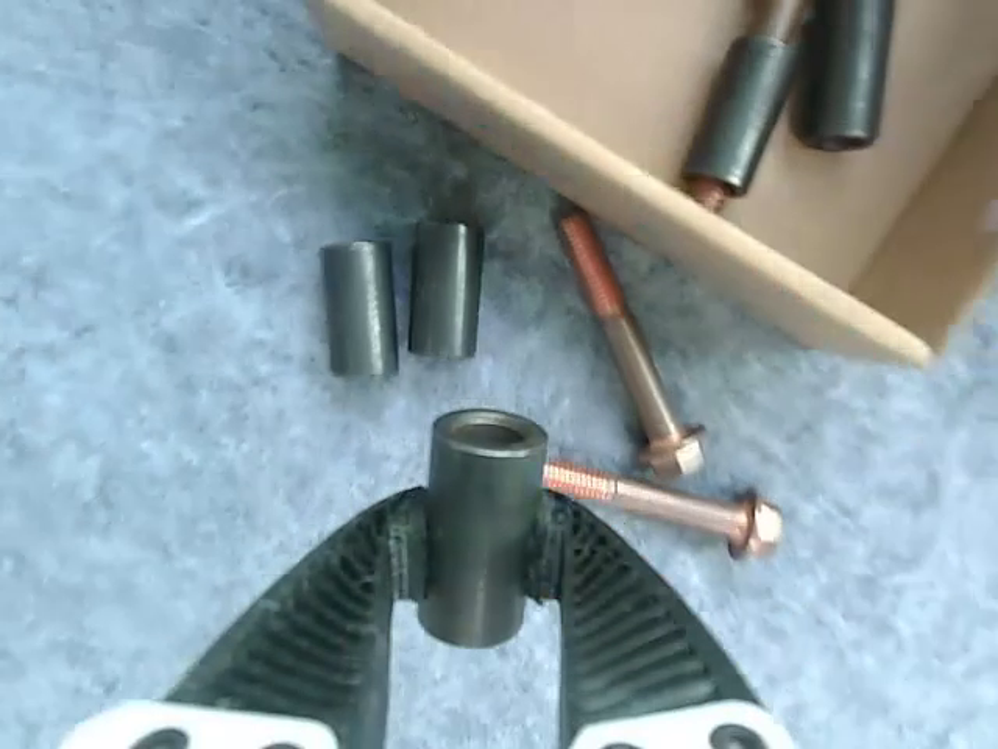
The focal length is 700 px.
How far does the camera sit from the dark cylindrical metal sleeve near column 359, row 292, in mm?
The camera is 177 mm from the dark cylindrical metal sleeve near column 359, row 292.
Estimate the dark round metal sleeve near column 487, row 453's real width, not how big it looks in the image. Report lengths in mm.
16 mm wide.
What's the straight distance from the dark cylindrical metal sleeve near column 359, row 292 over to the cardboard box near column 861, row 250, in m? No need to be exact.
approx 0.13 m
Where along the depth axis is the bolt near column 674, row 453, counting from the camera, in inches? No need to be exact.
Somewhere near 7 in.
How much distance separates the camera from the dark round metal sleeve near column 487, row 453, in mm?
That's 107 mm.
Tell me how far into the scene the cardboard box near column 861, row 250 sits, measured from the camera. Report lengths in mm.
Maybe 190 mm.
